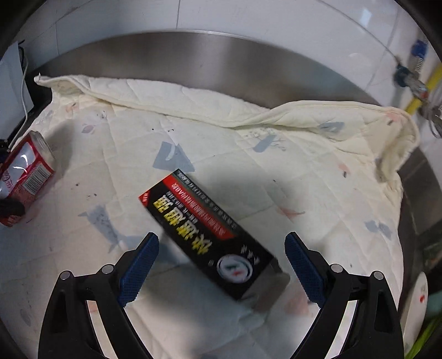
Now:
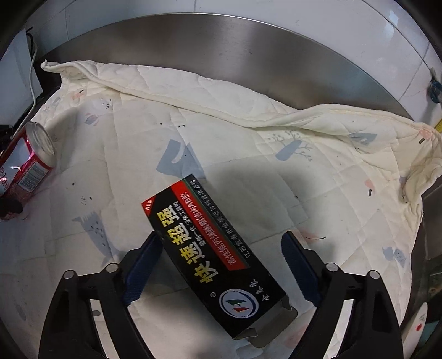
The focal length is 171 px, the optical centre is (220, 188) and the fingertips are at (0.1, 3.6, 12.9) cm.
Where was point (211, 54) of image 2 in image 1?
[192, 66]
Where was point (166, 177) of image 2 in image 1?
[163, 171]
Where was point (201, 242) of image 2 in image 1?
[193, 220]
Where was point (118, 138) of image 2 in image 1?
[115, 143]
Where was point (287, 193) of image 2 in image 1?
[266, 178]
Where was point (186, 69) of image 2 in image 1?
[171, 81]
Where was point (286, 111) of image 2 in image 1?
[260, 111]
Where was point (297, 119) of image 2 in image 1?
[269, 117]
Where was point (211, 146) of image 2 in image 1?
[198, 145]
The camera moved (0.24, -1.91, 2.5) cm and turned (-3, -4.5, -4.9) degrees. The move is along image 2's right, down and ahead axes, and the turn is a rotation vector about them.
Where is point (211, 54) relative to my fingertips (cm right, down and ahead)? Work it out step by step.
Same point in image 1: (192, 66)
Lens distortion: too large to triangulate
Depth by eye ≈ 17.2 cm
Right of the camera ≈ -1.2 cm
Down from the camera ≈ -17.5 cm
Offset = (right, down, depth) - fingertips = (-1.2, -17.5, 17.2) - (0.1, 3.6, 12.9) = (-1.3, -21.1, 4.3) cm
Would closing now pinch that exact spot? no
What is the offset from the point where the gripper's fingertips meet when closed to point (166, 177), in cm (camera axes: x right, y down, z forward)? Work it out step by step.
Same point in image 1: (163, 171)
Lens distortion: small
With the camera's turn undone = (163, 171) rotated by (3, 4.5, 4.9) degrees = (179, 158)
Parallax in y = 158 - 177 = -19 px
Pixels from centre = 158 - 188 = -30 px
Depth = (focal length × move down - pixels from centre × move ahead) / parallax = (171 × (-1.91) - (-30) × 2.5) / (-19) = (-326.61 - (-75)) / (-19) = -251.61 / (-19) = 13.2 cm
Right of the camera = (x - centre x) × depth / focal length = (166 - 220) × 13.2 / 171 = -4.2 cm
Down from the camera = (y - centre y) × depth / focal length = (177 - 188) × 13.2 / 171 = -0.8 cm
Offset = (right, down, depth) - fingertips = (-4.2, -0.8, 13.2) - (0.1, 3.6, 12.9) = (-4.3, -4.4, 0.3) cm
Would closing now pinch that exact spot? no
